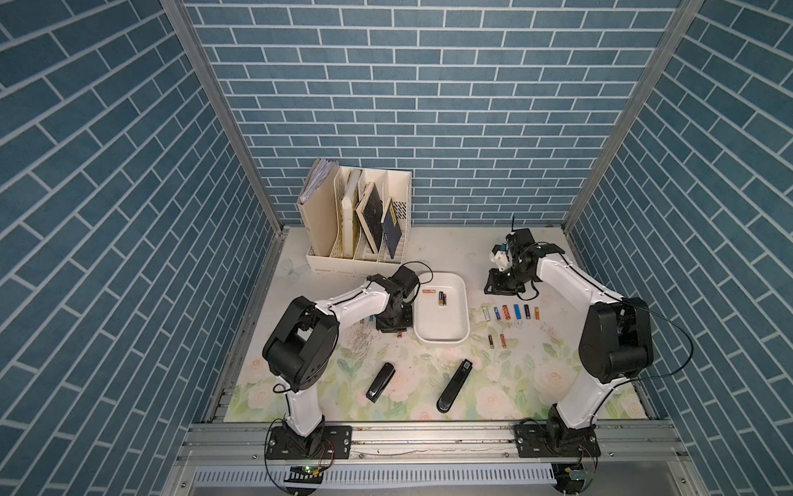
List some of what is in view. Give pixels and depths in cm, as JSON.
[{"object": "long black stapler", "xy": [445, 403], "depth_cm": 76.8}, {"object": "dark blue notebook", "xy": [390, 223], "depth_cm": 108.8}, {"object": "aluminium mounting rail", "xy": [387, 435], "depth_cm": 96.9}]
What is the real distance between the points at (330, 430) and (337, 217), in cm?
63.8
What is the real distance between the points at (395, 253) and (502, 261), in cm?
42.1
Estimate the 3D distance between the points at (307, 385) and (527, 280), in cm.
56.0
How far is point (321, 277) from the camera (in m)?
1.08
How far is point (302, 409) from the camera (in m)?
0.58
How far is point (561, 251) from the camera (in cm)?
67.7
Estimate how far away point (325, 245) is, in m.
1.05
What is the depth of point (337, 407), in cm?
80.8
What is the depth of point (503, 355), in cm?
90.2
